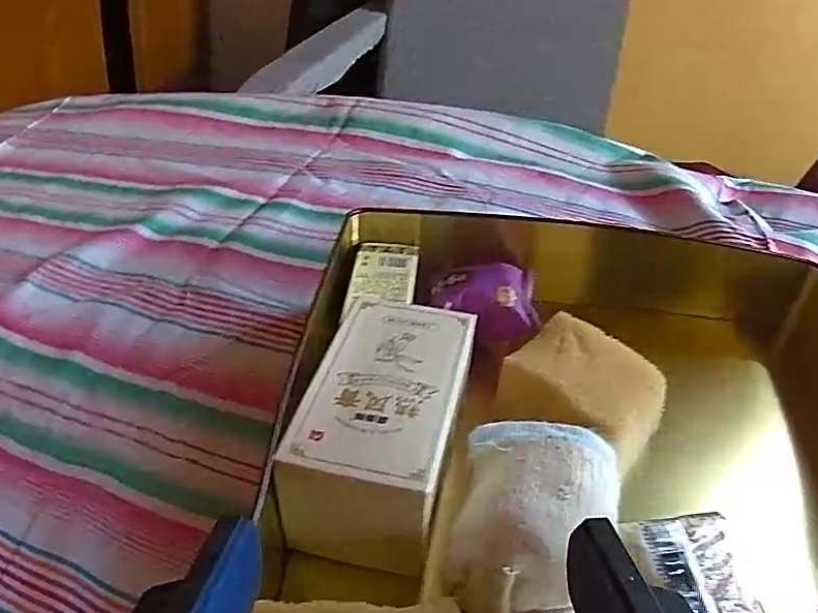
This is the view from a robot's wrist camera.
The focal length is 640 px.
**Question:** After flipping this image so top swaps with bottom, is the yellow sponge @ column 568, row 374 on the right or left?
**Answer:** right

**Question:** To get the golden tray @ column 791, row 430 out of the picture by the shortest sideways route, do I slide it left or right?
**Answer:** right

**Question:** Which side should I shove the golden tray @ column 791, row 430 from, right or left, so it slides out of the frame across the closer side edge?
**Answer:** left

